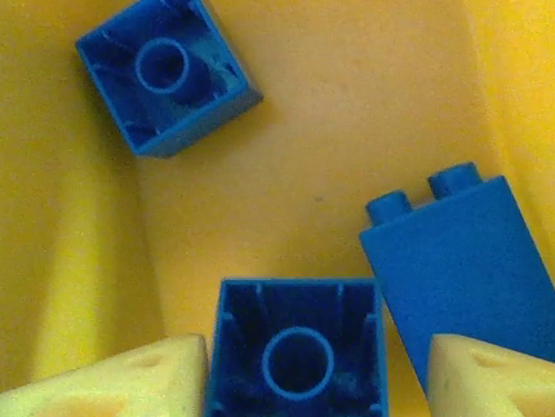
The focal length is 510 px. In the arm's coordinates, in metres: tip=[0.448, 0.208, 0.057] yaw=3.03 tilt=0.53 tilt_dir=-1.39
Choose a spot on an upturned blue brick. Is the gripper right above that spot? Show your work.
Upturned blue brick: at (296, 369)
Spot straight below the gripper: (318, 360)
Error right in the picture ≈ -0.005 m
Error up in the picture ≈ -0.004 m
Picture right, in the arm's axes = (cos(yaw), sin(yaw)) = (cos(3.03), sin(3.03)) = (-0.994, 0.111)
Picture up, in the arm's axes = (-sin(yaw), cos(yaw)) = (-0.111, -0.994)
Move = error right * picture right + error up * picture up = -0.005 * (-0.994, 0.111) + (-0.004) * (-0.111, -0.994) = (0.005, 0.003) m
Goal = tip + move = (0.448, 0.208) + (0.005, 0.003) = (0.453, 0.211) m
Distance to move = sqrt(0.005^2 + 0.003^2) = 0.006 m
Lined up (within 0.02 m)? 0.006 < 0.02, so yes
